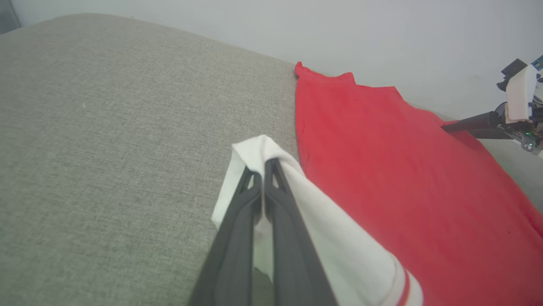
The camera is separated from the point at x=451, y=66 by 531 millimeters.
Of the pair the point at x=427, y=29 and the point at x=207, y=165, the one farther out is the point at x=427, y=29.
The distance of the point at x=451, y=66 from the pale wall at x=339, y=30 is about 327 millimeters.
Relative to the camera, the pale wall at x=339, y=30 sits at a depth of 494 millimeters.
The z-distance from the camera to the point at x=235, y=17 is 490 millimeters.
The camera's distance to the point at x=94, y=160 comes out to 146 millimeters.
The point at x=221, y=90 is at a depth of 242 millimeters.
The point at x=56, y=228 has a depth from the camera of 115 millimeters.
